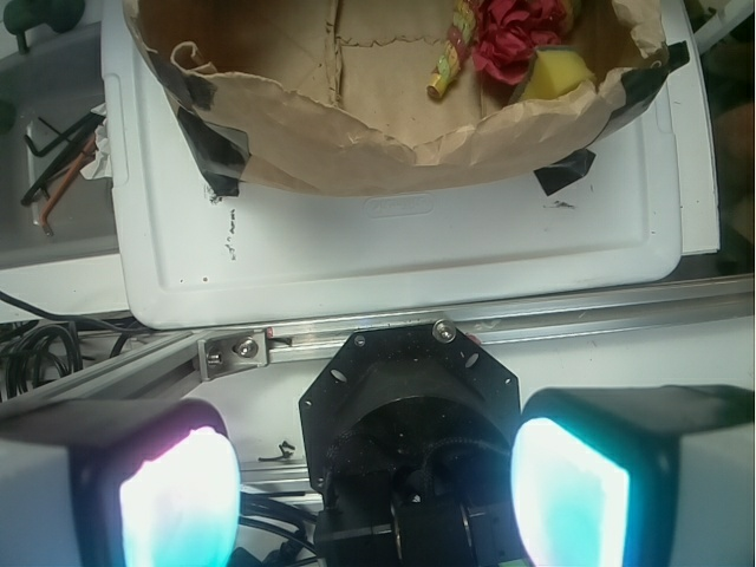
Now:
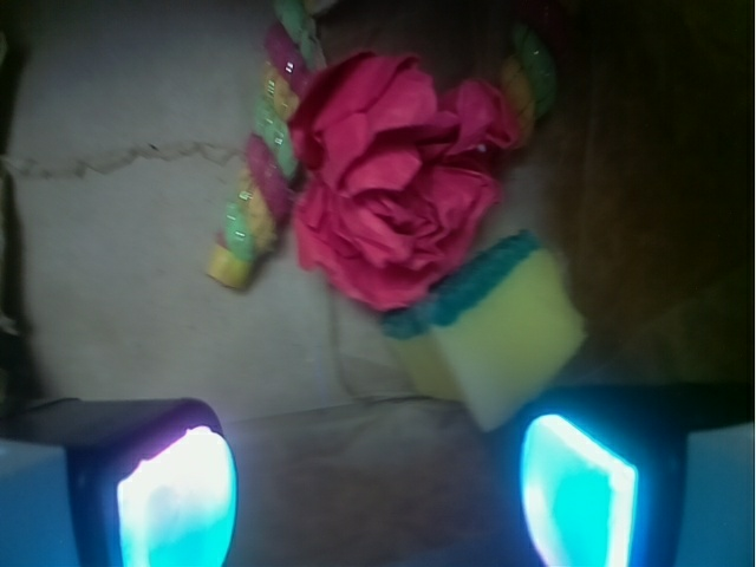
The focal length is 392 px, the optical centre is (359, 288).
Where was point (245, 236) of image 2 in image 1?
[447, 68]
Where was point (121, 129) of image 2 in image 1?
[390, 28]
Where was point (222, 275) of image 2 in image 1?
[436, 85]
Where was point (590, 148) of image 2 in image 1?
[601, 25]
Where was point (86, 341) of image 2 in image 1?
[367, 118]
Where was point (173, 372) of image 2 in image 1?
[405, 135]
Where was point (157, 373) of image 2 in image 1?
[398, 135]
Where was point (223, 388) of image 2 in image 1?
[427, 144]
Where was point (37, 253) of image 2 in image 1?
[349, 78]
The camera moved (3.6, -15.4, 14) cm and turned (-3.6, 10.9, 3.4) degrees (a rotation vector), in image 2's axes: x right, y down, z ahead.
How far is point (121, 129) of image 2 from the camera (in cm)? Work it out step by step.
In image 1: (390, 28)
Lens distortion: too large to triangulate
Depth: about 11.9 cm
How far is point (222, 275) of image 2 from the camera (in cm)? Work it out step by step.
In image 1: (436, 85)
Lens distortion: small
Without the rotation = (436, 85) rotated by (3.6, -10.9, -3.4) degrees = (349, 54)
Parallax in y = 54 - 275 = -221 px
Pixels from centre = 54 - 288 = -234 px
Depth = (focal length * move down - pixels from centre * move ahead) / parallax = (392 * (-15.4) - (-234) * 14) / (-221) = (-6036.8 - (-3276)) / (-221) = -2760.8 / (-221) = 12.5 cm
